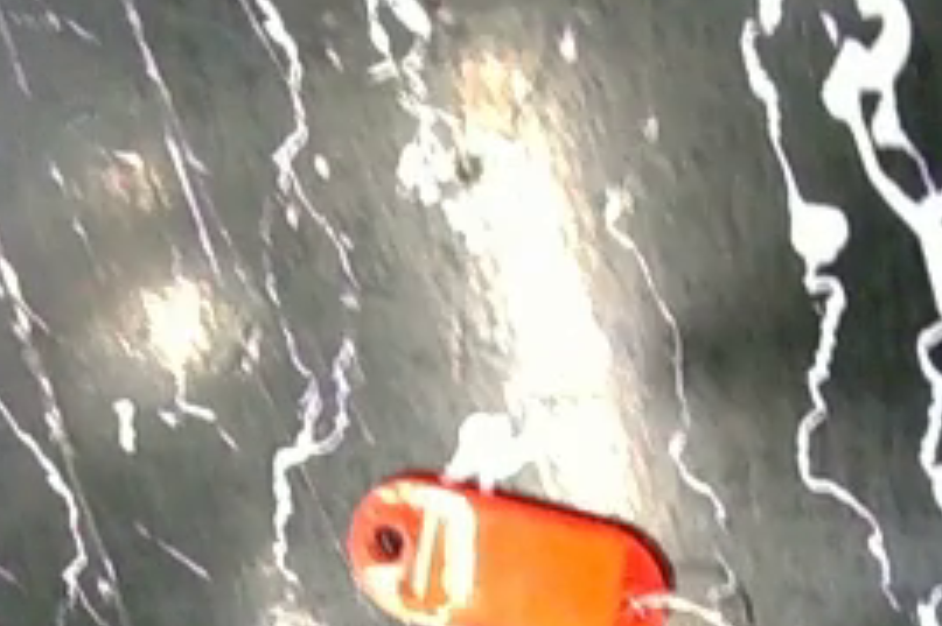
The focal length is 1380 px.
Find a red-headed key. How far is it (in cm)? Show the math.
Position in the image: (495, 568)
Edges: (352, 535), (666, 609)
Apparent span = √((666 − 352)² + (609 − 535)²) = 323 px
Real span ≈ 5.0 cm
Depth = focal length × real span / apparent span = 1380 × 5.0 / 323 = 21.4 cm
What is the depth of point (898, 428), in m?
0.179
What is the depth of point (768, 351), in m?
0.180
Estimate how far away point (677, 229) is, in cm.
17.8
